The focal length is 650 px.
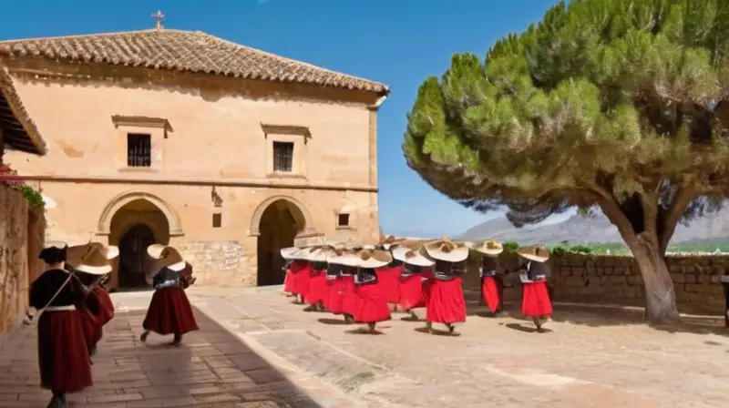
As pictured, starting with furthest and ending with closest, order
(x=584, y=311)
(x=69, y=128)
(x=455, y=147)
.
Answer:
(x=69, y=128) → (x=584, y=311) → (x=455, y=147)

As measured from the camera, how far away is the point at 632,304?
18.2 m

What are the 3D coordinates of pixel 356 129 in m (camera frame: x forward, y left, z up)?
(24.81, 0.30, 2.86)

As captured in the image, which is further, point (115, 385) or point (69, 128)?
point (69, 128)

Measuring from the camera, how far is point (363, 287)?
11328 mm

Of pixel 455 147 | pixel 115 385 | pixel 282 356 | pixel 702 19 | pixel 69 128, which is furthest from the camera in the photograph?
pixel 69 128

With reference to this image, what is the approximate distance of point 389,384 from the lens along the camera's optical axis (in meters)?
7.34

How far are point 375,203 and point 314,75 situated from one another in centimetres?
541

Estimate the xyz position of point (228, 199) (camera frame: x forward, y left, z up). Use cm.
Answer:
(2247, 474, 14)

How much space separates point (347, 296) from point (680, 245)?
16.4 m

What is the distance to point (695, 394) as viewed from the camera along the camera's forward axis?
6969 millimetres

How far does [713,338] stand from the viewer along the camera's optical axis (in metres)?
11.4

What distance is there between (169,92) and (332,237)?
25.1 ft

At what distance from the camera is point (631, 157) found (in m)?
11.4

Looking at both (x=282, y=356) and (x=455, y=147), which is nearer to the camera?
(x=282, y=356)

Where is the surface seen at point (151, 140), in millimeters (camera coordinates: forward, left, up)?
(21750, 7171, 2134)

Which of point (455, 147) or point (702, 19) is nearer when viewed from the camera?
point (702, 19)

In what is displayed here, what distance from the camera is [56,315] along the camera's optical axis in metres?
6.16

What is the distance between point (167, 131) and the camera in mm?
22000

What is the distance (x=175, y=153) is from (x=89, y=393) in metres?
16.0

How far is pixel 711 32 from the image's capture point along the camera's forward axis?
10.9 meters

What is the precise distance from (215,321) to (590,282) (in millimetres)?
10979

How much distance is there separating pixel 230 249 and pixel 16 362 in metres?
13.9
